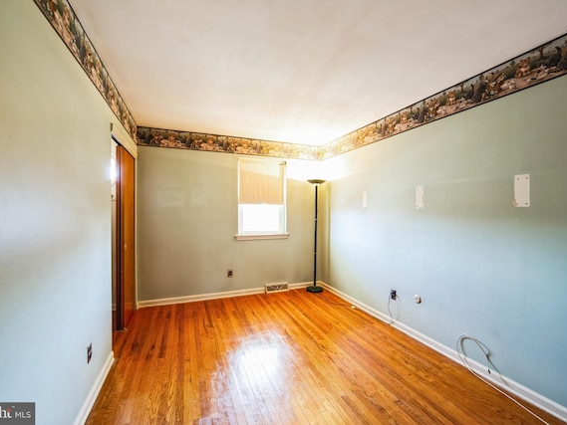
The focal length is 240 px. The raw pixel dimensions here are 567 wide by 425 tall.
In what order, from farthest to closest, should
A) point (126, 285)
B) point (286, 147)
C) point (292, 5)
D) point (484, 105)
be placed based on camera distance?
point (286, 147) → point (126, 285) → point (484, 105) → point (292, 5)

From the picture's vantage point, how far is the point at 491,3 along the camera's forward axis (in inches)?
54.9

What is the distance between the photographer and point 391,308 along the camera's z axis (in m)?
3.04

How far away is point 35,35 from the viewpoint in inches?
45.0

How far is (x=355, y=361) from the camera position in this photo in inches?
90.6

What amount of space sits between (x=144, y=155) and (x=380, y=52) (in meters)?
3.25

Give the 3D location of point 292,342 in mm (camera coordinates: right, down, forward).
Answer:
(97, 1402, 2617)

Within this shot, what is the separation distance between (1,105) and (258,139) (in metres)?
3.38

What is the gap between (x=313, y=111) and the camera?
9.73 feet

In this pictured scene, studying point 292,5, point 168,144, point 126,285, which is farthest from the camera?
point 168,144

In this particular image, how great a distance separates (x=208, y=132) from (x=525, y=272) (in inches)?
157

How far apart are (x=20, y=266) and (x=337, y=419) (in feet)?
6.53

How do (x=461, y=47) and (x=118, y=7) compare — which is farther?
(x=461, y=47)

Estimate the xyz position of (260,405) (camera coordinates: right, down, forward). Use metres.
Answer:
(-0.17, 1.40, 1.77)

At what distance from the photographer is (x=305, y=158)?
14.7ft

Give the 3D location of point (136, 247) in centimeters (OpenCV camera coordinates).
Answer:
(-209, 49, 347)

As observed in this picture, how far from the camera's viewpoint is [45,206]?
1222 millimetres

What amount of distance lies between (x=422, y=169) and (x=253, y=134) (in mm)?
2479

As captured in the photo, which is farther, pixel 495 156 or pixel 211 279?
pixel 211 279

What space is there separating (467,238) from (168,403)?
2821 mm

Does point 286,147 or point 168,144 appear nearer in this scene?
point 168,144

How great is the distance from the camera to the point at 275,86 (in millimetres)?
2350

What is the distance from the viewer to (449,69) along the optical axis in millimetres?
2050
